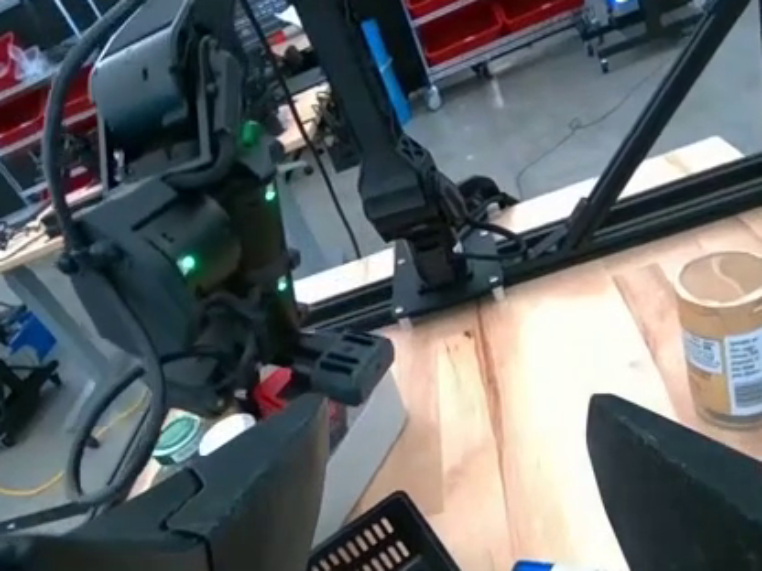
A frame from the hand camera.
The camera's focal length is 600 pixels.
TCP to the tan can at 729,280 along tool axis	25.9 cm
the tan can lateral displacement from the gripper axis	19.0 cm right
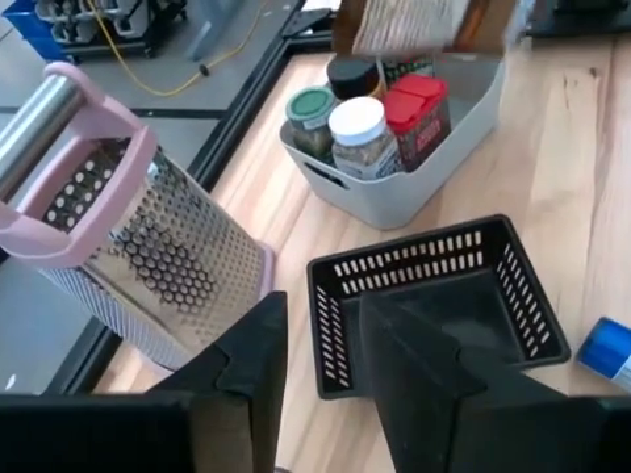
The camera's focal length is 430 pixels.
TCP to the white bin at 384,201 along tool axis	25.9 cm
the cap at 613,340 lateral displacement from the gripper axis	19.1 cm right
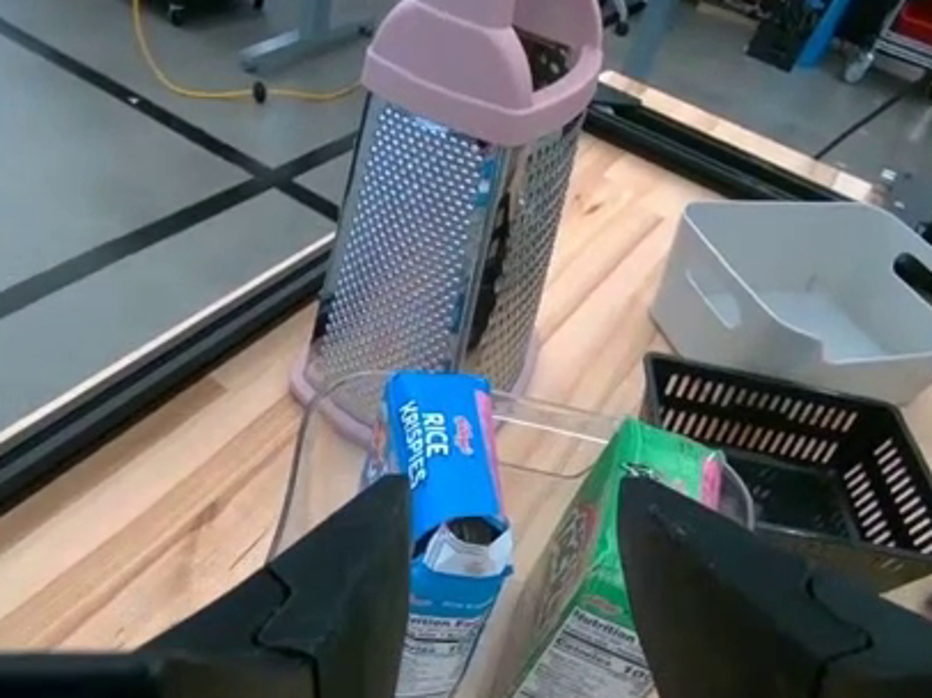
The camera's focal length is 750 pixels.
TCP to the box at 432,446 along tool axis	11.3 cm
the box at 432,446 lateral displacement from the gripper axis	1.6 cm left
